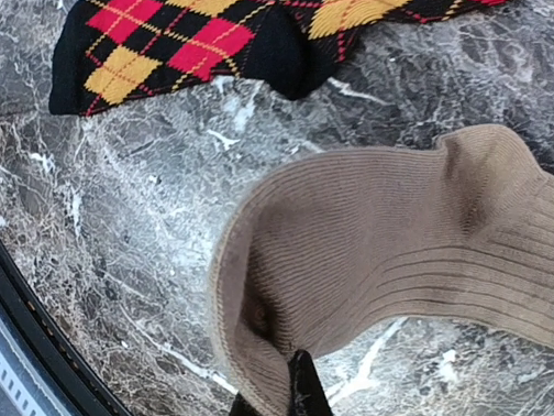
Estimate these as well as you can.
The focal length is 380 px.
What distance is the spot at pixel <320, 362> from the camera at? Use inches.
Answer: From the lens, the spot at pixel <320, 362> is about 7.1 in away.
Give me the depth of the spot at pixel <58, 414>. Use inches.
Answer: The z-distance from the camera to the spot at pixel <58, 414> is 9.2 in.
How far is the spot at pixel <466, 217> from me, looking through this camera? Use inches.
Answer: The distance between the lens and the spot at pixel <466, 217> is 5.9 in.
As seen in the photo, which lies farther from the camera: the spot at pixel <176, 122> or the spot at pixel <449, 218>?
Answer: Of the spot at pixel <176, 122> and the spot at pixel <449, 218>, the one sitting further away is the spot at pixel <176, 122>.
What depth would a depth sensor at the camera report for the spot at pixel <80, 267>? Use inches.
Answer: The z-distance from the camera to the spot at pixel <80, 267> is 8.6 in.
